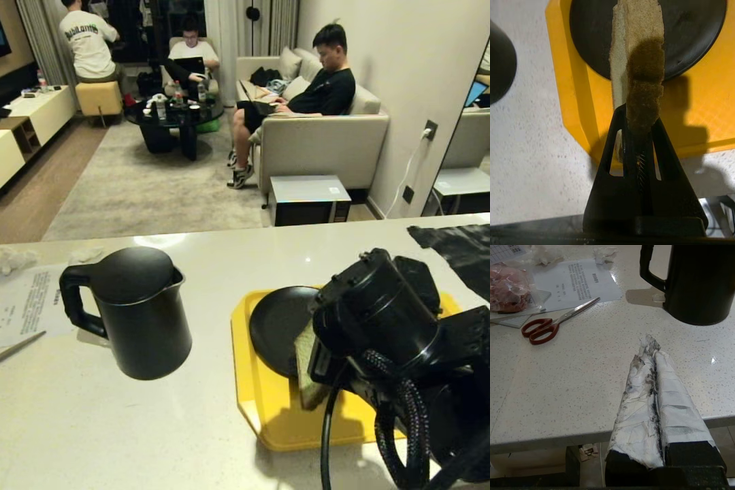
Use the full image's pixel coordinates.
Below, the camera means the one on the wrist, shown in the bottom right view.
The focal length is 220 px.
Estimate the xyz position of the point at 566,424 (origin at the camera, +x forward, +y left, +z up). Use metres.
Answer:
(0.315, 0.063, -0.079)

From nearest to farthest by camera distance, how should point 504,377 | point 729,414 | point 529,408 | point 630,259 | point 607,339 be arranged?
point 729,414
point 529,408
point 504,377
point 607,339
point 630,259

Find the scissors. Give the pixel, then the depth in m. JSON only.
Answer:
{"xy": [556, 321], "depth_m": 0.451}

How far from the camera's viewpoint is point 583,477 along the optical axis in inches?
40.96

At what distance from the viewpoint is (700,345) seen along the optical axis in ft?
1.279

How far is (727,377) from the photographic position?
341 millimetres

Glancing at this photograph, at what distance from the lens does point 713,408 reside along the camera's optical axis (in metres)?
0.308

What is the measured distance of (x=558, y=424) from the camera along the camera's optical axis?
1.036 ft

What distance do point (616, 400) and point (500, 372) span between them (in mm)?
205

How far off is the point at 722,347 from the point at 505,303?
0.424 meters

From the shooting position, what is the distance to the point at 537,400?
13.56 inches

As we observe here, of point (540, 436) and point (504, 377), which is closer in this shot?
point (540, 436)

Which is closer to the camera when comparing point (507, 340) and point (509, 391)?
point (509, 391)

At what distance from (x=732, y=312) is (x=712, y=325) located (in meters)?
0.066

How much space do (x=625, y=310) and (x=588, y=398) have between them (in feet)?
0.725

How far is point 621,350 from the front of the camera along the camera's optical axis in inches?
15.57

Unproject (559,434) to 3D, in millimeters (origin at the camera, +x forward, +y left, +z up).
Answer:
(306, 72, -92)

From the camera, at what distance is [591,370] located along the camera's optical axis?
37.2cm
